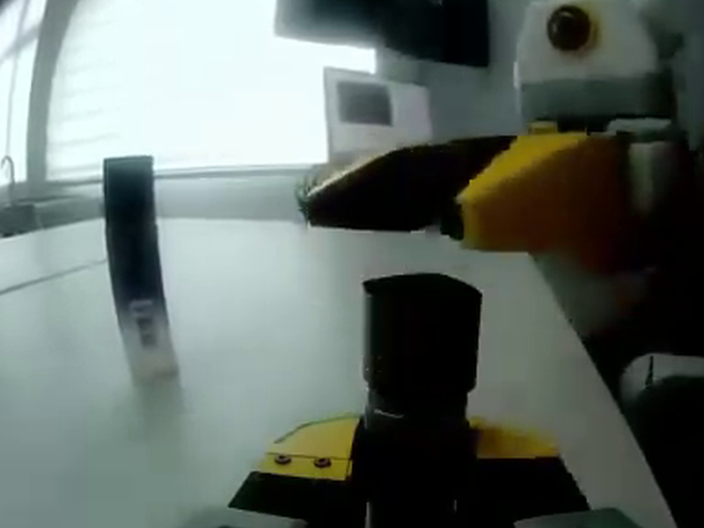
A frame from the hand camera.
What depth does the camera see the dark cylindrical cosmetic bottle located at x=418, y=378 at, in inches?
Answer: 3.5 inches.
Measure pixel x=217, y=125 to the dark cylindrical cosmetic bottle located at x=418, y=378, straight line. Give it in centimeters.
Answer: 145.4 centimeters.
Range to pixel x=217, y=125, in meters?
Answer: 1.330 meters.
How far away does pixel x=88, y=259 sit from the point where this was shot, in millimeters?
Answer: 519 millimeters.
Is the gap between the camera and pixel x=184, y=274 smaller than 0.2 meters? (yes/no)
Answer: No.
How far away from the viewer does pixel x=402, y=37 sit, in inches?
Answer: 35.5 inches.
